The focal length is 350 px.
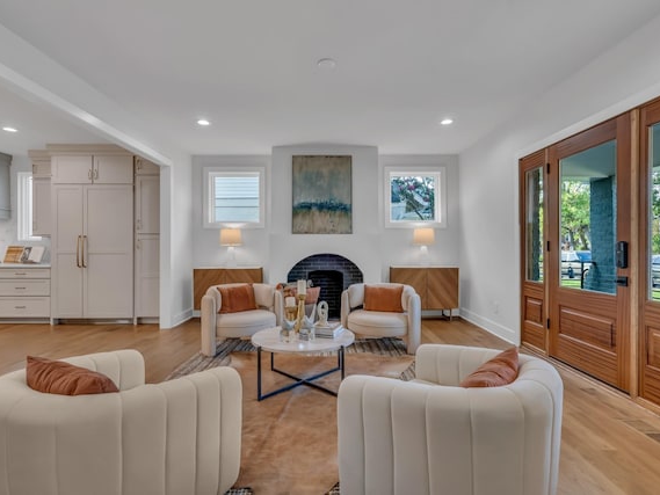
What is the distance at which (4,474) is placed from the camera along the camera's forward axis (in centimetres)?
116

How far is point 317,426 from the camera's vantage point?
7.39 ft

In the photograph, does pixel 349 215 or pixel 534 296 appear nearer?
pixel 534 296

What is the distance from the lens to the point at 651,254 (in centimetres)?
246

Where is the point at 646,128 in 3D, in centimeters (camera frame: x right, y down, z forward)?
(222, -84, 246)

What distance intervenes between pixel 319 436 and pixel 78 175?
509 centimetres

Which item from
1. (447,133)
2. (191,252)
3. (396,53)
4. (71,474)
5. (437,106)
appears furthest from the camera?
(191,252)

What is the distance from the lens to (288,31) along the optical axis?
7.93ft

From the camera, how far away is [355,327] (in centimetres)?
384

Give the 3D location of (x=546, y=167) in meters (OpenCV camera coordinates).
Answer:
(2.21, -0.81, 3.57)

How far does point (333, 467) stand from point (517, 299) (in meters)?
3.11

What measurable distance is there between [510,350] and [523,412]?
496 mm

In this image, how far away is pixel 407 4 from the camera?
2137 millimetres

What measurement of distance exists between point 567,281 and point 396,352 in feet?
5.94

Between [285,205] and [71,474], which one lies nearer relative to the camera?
[71,474]

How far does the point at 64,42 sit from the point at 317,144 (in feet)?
10.5

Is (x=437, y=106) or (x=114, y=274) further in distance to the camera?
(x=114, y=274)

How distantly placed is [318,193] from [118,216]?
9.58 ft

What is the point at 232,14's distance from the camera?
2.23 m

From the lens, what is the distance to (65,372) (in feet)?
4.34

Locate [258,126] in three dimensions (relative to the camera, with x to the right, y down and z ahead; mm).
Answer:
(-896, -1500, 4357)

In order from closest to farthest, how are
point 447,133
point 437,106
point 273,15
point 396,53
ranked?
1. point 273,15
2. point 396,53
3. point 437,106
4. point 447,133

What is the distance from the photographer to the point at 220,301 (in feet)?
12.5
